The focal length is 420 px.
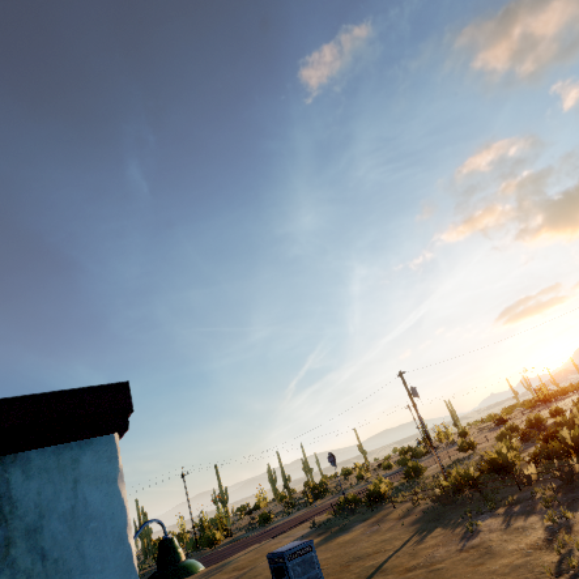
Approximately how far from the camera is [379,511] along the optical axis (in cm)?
2978

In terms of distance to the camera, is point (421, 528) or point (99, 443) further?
point (421, 528)

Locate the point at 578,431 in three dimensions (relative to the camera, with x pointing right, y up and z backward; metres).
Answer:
(16.97, -8.53, -24.79)

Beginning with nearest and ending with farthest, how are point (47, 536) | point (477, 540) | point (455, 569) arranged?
point (47, 536), point (455, 569), point (477, 540)

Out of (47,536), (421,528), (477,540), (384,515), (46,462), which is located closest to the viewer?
(47,536)

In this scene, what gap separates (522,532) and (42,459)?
18.4 meters

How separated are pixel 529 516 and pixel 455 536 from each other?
3063 mm

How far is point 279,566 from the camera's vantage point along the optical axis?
11.5 m

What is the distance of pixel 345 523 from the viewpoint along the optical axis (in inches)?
1133

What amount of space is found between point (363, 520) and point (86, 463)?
30.9m

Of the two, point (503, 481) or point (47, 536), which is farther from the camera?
point (503, 481)

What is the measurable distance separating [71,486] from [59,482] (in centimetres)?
6

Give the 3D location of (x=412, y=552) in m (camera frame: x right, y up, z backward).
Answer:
(5.14, -11.15, -17.42)

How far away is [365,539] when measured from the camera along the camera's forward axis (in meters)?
22.8

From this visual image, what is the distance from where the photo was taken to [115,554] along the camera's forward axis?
1995 millimetres

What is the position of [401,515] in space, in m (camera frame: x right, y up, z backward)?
(6.92, -14.16, -25.70)

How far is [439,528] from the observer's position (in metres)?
19.7

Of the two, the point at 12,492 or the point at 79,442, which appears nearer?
the point at 12,492

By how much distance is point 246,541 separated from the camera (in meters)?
37.6

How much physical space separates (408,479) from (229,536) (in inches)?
788

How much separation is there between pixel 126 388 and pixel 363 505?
37.1 m

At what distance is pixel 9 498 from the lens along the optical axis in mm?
1903

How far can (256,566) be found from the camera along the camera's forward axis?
2468 cm
